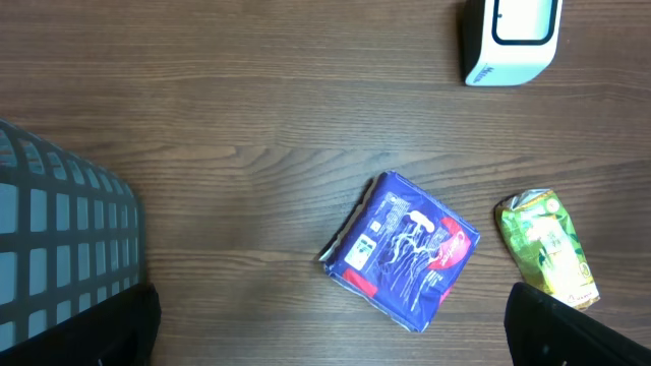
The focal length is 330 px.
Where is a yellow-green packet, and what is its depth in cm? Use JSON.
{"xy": [532, 217], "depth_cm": 37.6}
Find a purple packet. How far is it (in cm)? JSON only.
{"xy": [397, 255], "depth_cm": 33.7}
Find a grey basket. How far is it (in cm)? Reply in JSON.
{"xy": [71, 212], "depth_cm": 23.1}
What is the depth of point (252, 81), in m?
0.41
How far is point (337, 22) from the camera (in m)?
0.43
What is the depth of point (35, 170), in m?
0.20
